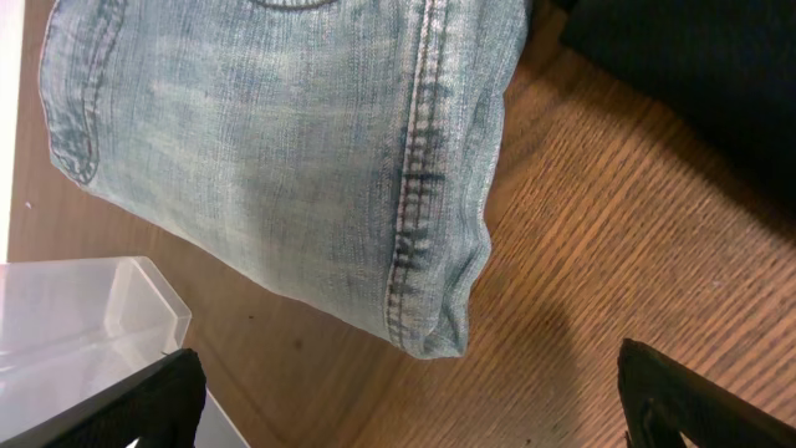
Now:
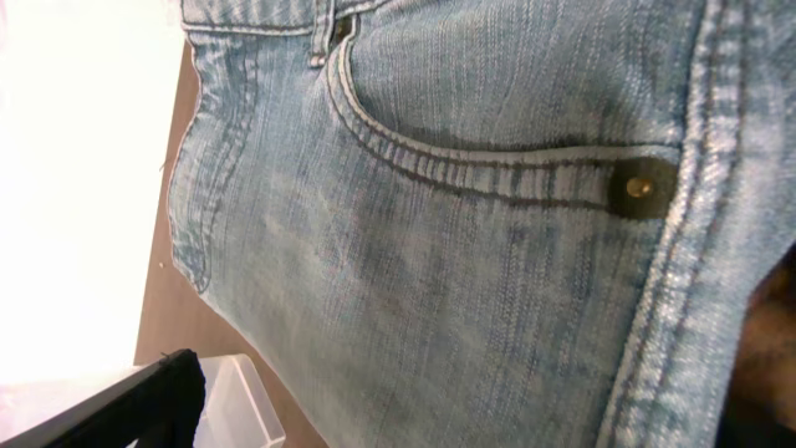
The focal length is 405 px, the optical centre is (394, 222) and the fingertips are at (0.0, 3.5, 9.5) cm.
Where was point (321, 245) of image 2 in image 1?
[210, 85]
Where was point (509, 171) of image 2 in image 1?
out of view
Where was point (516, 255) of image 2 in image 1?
[357, 29]
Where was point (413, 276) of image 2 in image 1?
[289, 85]
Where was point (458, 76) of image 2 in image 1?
out of view
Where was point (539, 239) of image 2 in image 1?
[369, 11]
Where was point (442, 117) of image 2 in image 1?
out of view
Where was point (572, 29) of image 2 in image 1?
out of view
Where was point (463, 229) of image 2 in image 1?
[322, 33]
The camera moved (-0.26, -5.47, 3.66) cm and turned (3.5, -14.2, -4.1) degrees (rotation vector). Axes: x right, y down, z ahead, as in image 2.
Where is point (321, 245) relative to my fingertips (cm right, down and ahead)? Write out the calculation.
Match in image 1: (210, 85)
Lens distortion: small
Without the rotation = (210, 85) rotated by (-3.5, 14.2, 4.1) degrees = (331, 113)
Shift in y = 113 − 245 = -132 px
Pixels from centre = 113 − 222 = -109 px
Depth = (focal length × move down − pixels from centre × move ahead) ÷ shift = (405 × (-5.47) − (-109) × 3.66) ÷ (-132) = (-2215.35 − (-398.94)) ÷ (-132) = -1816.41 ÷ (-132) = 13.8 cm
Right of the camera = (x − centre x) × depth ÷ focal length = (321 − 394) × 13.8 ÷ 405 = -2.5 cm
Down from the camera = (y − centre y) × depth ÷ focal length = (245 − 222) × 13.8 ÷ 405 = 0.8 cm
From the fingertips = (right, down, depth) − fingertips = (-2.5, 0.8, 13.8) − (0.0, 3.5, 9.5) = (-2.5, -2.7, 4.3) cm
Would the fingertips close on that exact spot? no
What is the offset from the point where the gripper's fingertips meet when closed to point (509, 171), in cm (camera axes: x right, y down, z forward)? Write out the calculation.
Match in image 1: out of view, so can't triangulate
Depth ≈ 8.4 cm
Right of the camera = (x − centre x) × depth ÷ focal length = (509 − 394) × 8.4 ÷ 405 = 2.4 cm
Down from the camera = (y − centre y) × depth ÷ focal length = (171 − 222) × 8.4 ÷ 405 = -1.1 cm
From the fingertips = (right, down, depth) − fingertips = (2.4, -1.1, 8.4) − (0.0, 3.5, 9.5) = (2.4, -4.6, -1.1) cm
Would the fingertips close on that exact spot? no
